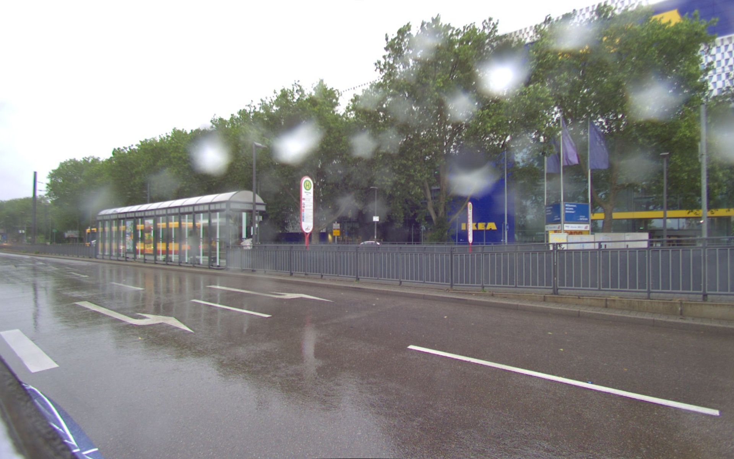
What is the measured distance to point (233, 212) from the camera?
58.2 feet

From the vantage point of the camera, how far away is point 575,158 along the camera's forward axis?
28.7m

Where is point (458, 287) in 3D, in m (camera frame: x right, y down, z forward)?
(2.18, 1.29, 8.56)

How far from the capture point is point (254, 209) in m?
15.8

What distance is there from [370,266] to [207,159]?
41.6 meters

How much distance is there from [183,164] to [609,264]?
54.9 meters

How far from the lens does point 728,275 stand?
5634mm

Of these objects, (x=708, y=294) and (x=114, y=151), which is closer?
(x=708, y=294)

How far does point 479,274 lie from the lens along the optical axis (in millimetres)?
8105

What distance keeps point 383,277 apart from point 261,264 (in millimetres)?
5458

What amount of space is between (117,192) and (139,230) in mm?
50375

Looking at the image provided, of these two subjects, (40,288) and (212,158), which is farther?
(212,158)

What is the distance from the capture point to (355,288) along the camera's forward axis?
9.56 m

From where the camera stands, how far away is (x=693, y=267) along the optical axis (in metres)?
5.91

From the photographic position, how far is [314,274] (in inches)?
450

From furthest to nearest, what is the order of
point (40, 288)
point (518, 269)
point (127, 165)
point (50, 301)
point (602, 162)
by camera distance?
1. point (127, 165)
2. point (602, 162)
3. point (40, 288)
4. point (50, 301)
5. point (518, 269)

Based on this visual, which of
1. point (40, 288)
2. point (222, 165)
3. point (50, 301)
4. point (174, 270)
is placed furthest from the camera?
point (222, 165)

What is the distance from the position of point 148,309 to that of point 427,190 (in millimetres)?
24827

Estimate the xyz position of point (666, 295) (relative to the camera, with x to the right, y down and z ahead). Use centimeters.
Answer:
(503, 107, 630)

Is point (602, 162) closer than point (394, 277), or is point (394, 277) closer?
point (394, 277)

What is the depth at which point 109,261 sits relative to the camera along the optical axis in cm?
2374

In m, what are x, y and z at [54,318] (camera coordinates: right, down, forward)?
(-5.74, 1.64, 7.13)

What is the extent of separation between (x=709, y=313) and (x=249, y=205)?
14179 millimetres
